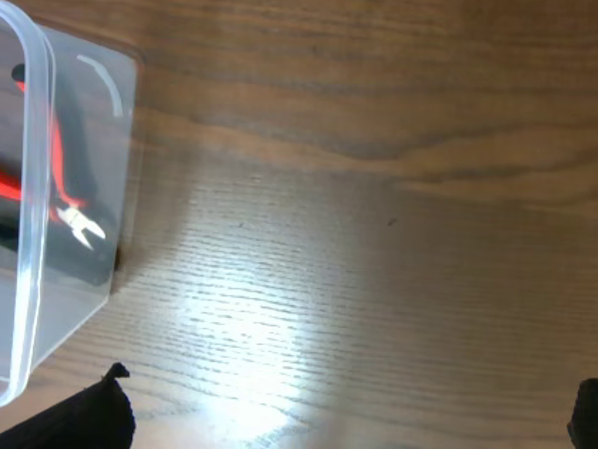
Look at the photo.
From the wrist camera view, how far is the pliers @ (2, 184) from the fingertips? Answer: 11.5 inches
